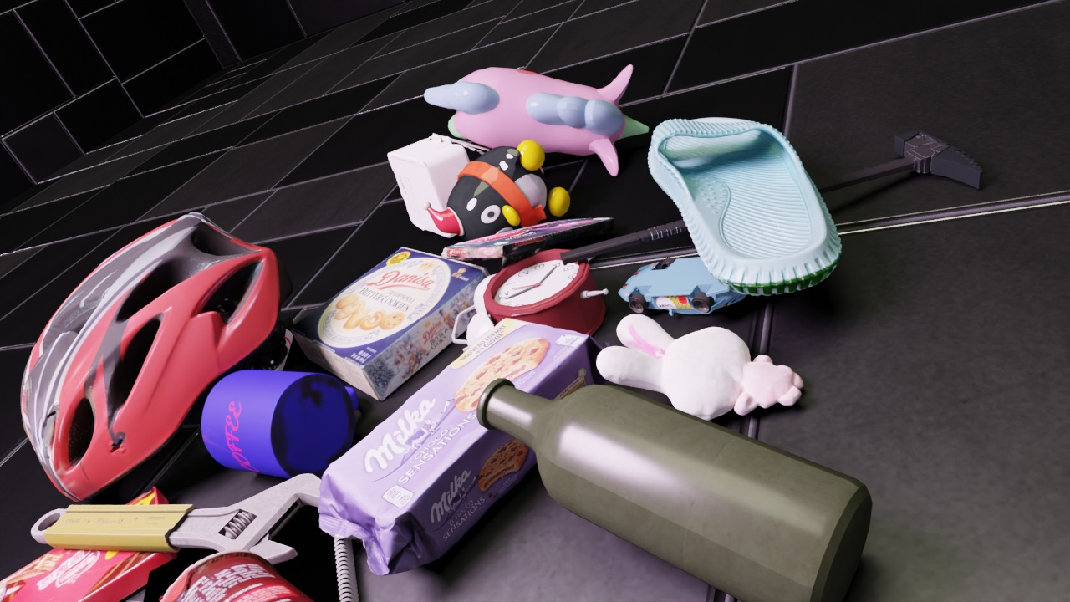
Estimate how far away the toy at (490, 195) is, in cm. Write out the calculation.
Endpoints: (431, 219), (564, 188)
True size ≈ 13.8 cm
Apparent size = sqrt((564 - 431)^2 + (219 - 188)^2) = 137 px
Focal length ≈ 770 px
Distance from the camera = focal length * true size / apparent size = 770 * 13.8 / 137 = 77.6 cm
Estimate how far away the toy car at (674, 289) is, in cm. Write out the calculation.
Endpoints: (621, 297), (744, 294)
True size ≈ 9.3 cm
Apparent size = sqrt((744 - 621)^2 + (297 - 294)^2) = 123 px
Distance from the camera = focal length * true size / apparent size = 770 * 9.3 / 123 = 58.2 cm
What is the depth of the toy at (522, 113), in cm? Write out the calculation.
Endpoints: (448, 130), (647, 126)
True size ≈ 22.0 cm
Apparent size = sqrt((647 - 448)^2 + (130 - 126)^2) = 199 px
Distance from the camera = focal length * true size / apparent size = 770 * 22.0 / 199 = 85.1 cm
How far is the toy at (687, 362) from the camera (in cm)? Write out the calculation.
Endpoints: (616, 327), (797, 401)
True size ≈ 12.5 cm
Apparent size = sqrt((797 - 616)^2 + (401 - 327)^2) = 196 px
Distance from the camera = focal length * true size / apparent size = 770 * 12.5 / 196 = 49.1 cm
